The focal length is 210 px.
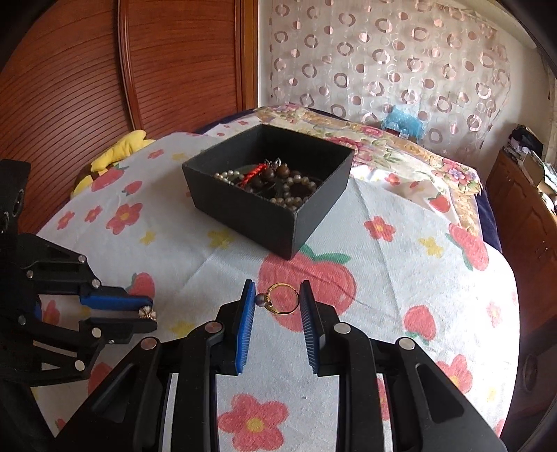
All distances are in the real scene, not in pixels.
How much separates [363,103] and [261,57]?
1137 mm

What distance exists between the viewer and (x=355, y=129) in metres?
1.10

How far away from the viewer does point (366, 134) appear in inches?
41.77

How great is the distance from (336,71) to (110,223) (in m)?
2.04

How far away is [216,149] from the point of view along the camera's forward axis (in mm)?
210

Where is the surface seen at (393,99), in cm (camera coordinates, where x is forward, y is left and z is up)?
(139.1, -100.4, 116.9)

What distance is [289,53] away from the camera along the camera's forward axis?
4.940 feet

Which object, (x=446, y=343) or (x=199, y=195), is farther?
(x=199, y=195)

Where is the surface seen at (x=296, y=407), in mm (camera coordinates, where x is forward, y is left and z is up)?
(103, -12, -110)

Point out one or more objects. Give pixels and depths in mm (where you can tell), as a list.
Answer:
- gold ring (282, 298)
- earring (148, 313): 136 mm
- black box (268, 195)

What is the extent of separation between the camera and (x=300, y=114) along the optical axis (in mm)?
1177

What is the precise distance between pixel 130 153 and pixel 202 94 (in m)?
0.64

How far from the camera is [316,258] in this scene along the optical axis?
0.599 feet

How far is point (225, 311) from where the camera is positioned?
0.301 feet

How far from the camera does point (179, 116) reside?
847 millimetres

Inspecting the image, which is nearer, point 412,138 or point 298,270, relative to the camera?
point 298,270

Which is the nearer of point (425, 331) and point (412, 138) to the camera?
point (425, 331)

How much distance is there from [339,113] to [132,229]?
2054 mm
